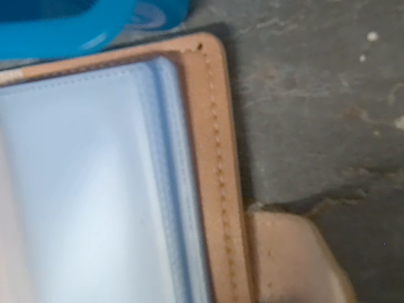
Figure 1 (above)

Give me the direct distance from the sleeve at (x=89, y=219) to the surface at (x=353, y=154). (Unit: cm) 6.9cm
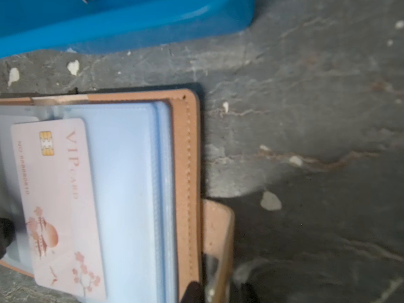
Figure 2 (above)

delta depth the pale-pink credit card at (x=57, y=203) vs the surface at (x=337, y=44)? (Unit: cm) 5.4cm
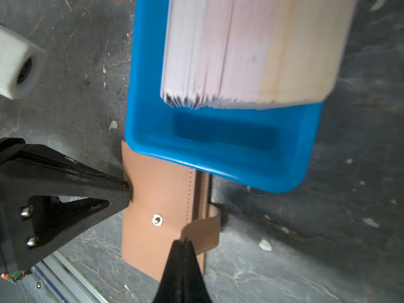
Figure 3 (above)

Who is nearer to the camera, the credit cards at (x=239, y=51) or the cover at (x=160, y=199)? the credit cards
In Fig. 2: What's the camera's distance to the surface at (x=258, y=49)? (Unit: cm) 8.4cm
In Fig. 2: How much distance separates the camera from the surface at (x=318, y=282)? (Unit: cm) 8.2cm
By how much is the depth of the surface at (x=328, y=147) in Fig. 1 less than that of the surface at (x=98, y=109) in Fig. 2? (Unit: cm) 2.0cm
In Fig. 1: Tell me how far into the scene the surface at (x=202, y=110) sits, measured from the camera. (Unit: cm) 9.3cm
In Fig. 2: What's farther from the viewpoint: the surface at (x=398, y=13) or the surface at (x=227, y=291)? the surface at (x=227, y=291)
